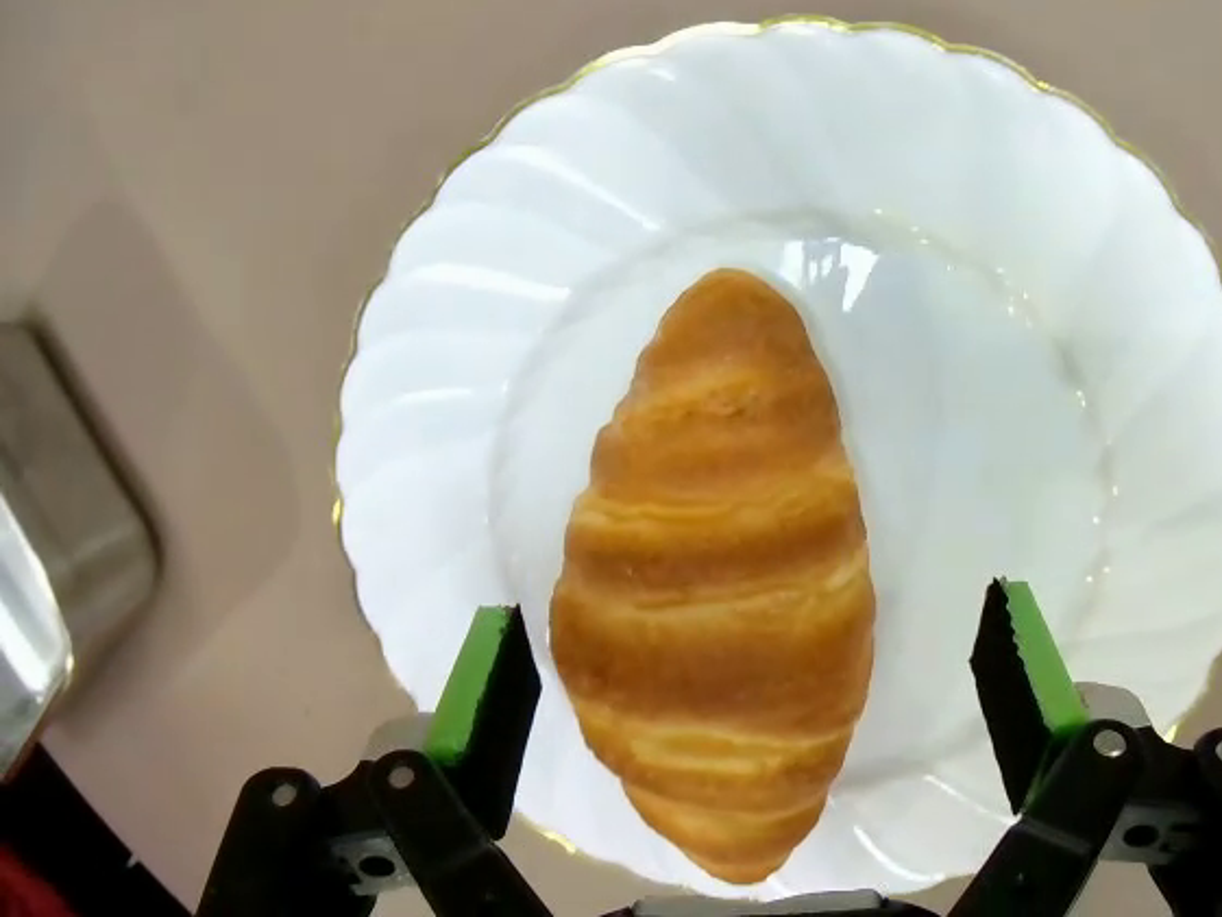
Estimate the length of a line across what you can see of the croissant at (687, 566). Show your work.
Actual size ≈ 6.4 cm
Edge pixels: (564, 540), (873, 606)
Apparent size = √((873 - 564)² + (606 - 540)²) = 316 px
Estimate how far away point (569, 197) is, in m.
0.160
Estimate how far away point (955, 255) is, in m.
0.157
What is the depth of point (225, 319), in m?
0.193
